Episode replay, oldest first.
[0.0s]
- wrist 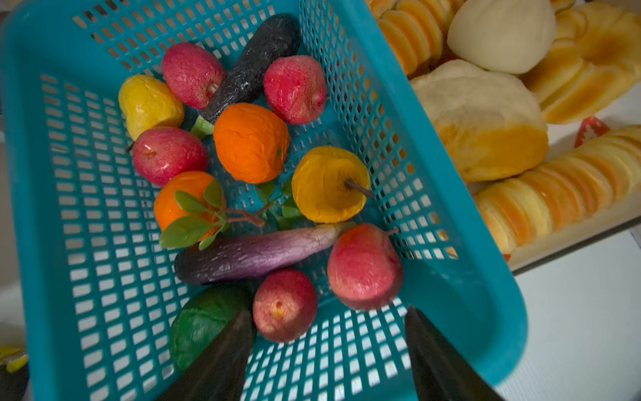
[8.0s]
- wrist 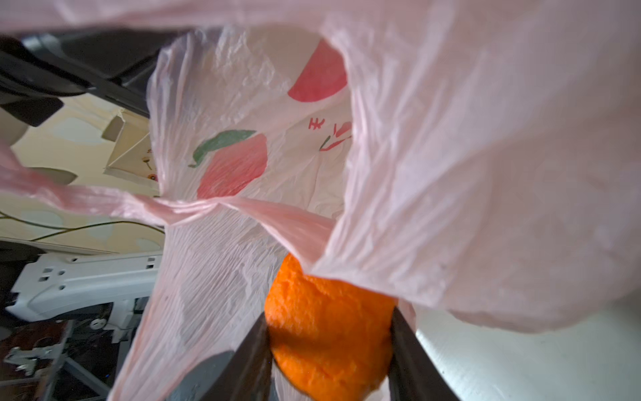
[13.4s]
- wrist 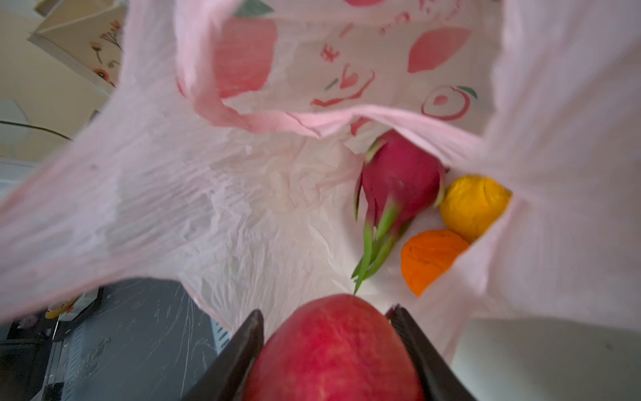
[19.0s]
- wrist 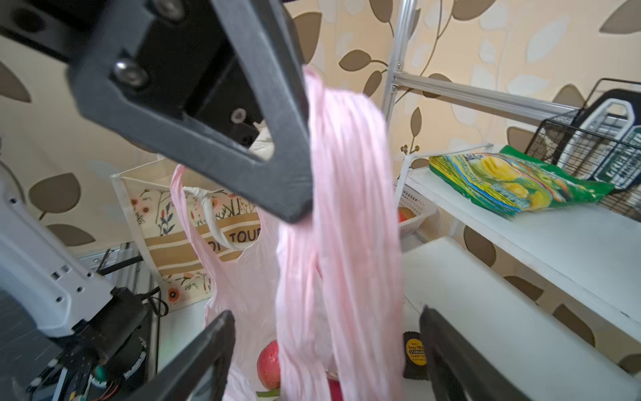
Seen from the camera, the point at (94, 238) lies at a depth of 55 cm.
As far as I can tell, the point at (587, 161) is 31 cm from the camera.
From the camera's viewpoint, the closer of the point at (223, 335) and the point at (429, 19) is the point at (223, 335).
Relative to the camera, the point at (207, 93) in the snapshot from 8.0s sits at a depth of 10 cm.
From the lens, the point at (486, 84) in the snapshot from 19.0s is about 53 cm away.
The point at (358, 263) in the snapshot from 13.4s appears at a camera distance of 28 cm.
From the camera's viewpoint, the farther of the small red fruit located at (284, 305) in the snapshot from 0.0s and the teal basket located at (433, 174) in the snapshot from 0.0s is the small red fruit.
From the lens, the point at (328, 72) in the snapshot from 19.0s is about 64 cm away.
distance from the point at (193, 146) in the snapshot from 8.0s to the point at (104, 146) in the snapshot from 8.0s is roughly 55 cm
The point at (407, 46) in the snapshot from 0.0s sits 21 cm from the camera.
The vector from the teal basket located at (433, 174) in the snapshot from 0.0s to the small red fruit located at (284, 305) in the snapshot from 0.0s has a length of 14 cm.
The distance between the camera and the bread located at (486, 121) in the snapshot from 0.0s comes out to 16 cm.
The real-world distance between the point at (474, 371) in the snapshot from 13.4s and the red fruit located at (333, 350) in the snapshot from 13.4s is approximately 21 cm.
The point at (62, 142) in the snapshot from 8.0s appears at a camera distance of 43 cm.
